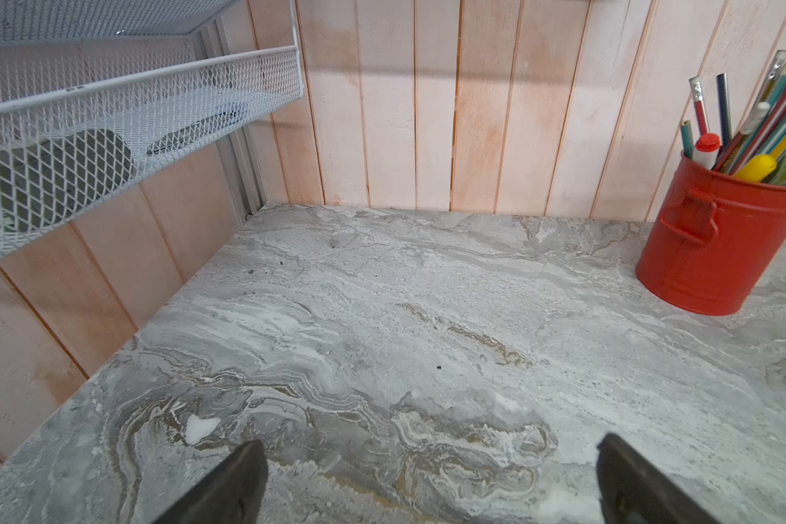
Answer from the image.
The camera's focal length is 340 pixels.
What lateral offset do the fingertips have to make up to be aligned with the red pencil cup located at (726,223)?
9.1 inches right.

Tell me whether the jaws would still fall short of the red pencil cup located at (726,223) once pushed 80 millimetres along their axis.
Yes.

